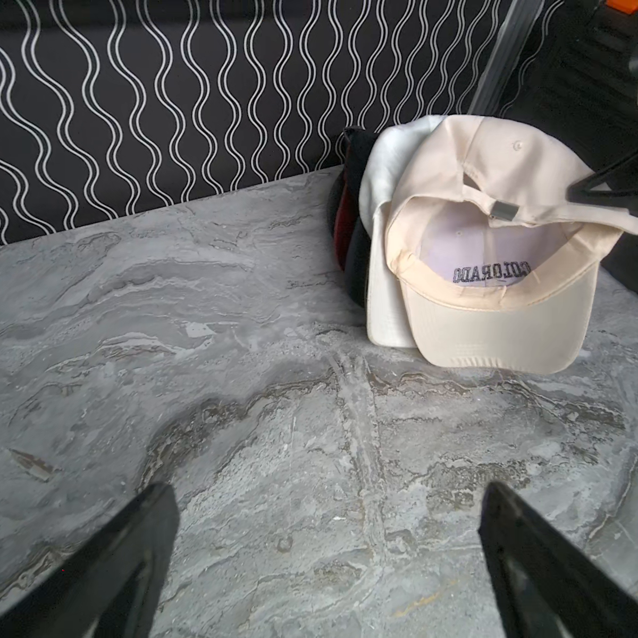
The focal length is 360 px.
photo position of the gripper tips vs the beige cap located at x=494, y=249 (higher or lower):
Lower
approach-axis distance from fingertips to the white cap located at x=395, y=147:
34.7 cm
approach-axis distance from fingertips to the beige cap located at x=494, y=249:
30.4 cm
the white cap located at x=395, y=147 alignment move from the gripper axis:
Right 7.1 cm, up 5.4 cm
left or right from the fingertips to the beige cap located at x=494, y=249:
Right
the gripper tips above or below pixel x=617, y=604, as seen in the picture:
Above
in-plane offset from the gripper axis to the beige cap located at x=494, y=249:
Right 17.8 cm, down 3.7 cm
